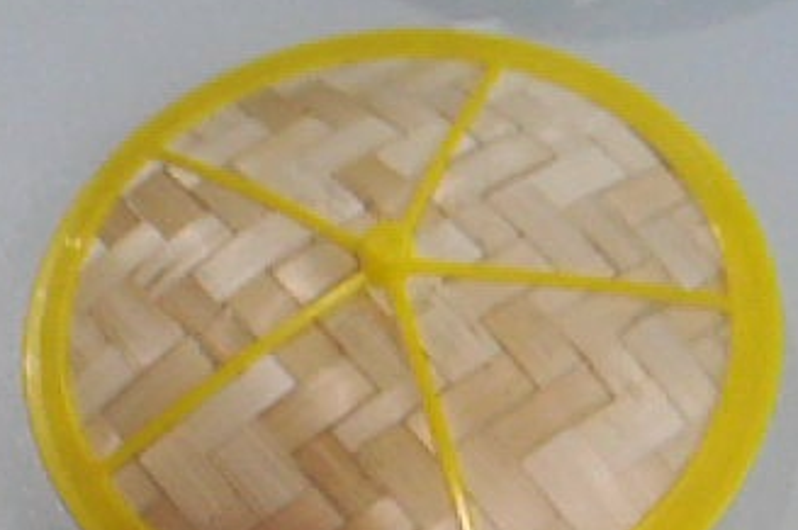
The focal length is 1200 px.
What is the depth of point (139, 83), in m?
0.428
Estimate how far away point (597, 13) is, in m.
0.423
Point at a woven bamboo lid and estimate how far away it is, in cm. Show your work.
Location: (402, 336)
Edge pixels: (27, 354), (777, 354)
Apparent span = 777 - 27 = 750 px
True span ≈ 21.6 cm
Depth = focal length × true span / apparent span = 1200 × 21.6 / 750 = 34.6 cm
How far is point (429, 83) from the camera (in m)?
0.383
